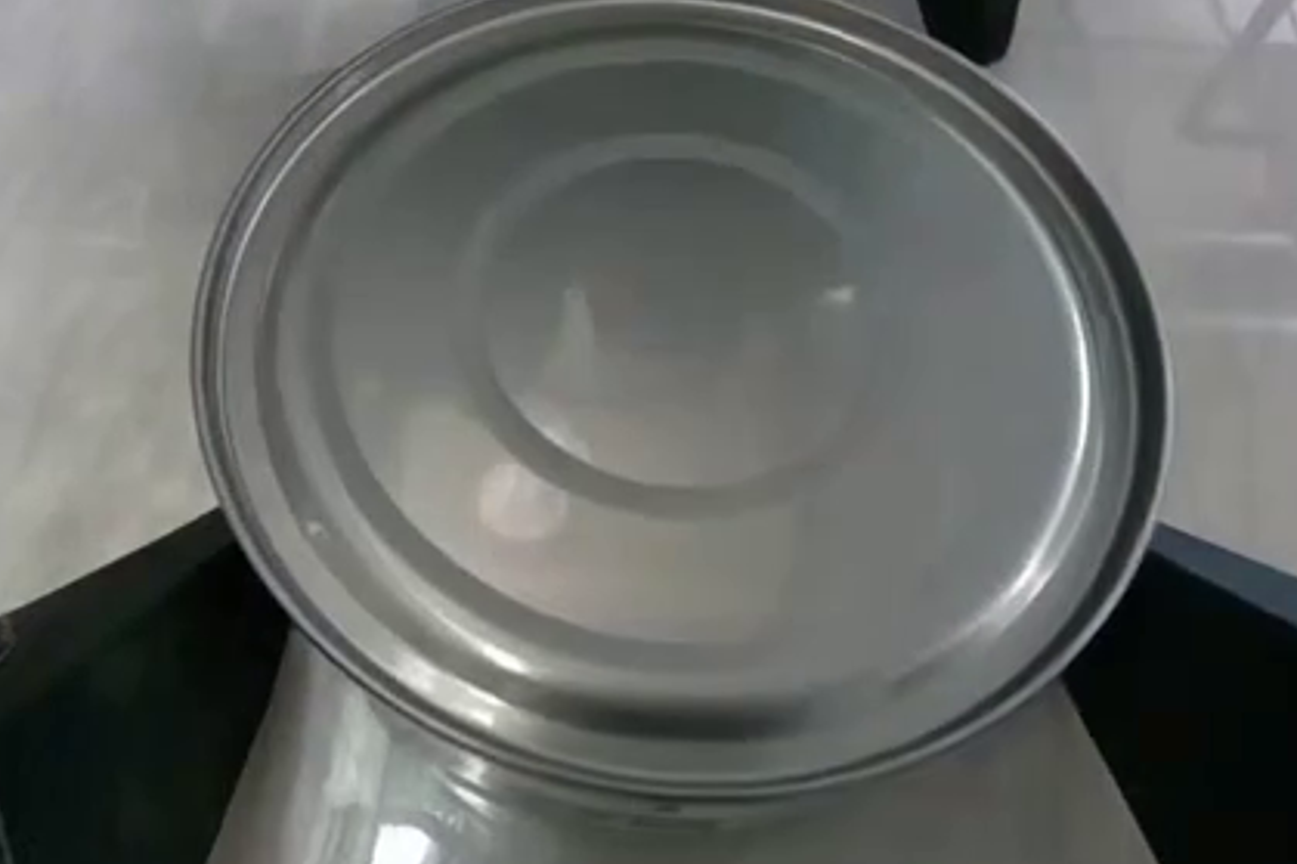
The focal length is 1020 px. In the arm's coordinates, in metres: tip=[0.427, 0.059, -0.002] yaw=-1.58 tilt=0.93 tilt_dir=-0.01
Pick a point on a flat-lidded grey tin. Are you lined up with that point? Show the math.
Flat-lidded grey tin: pixel (679, 360)
Where the gripper would land if it went straight down: (694, 552)
Error right in the picture: about -0.003 m
Error up in the picture: about 0.008 m
Picture right, in the arm's axes = (cos(yaw), sin(yaw)) = (cos(-1.58), sin(-1.58)) = (-0.009, -1.000)
Picture up, in the arm's axes = (-sin(yaw), cos(yaw)) = (1.000, -0.009)
Move = error right * picture right + error up * picture up = -0.003 * (-0.009, -1.000) + 0.008 * (1.000, -0.009) = (0.008, 0.003) m
Target = tip + move = (0.427, 0.059) + (0.008, 0.003) = (0.435, 0.062) m
Length of the move = sqrt(0.008^2 + 0.003^2) = 0.009 m
Lined up (within 0.02 m)? 0.009 < 0.02, so yes
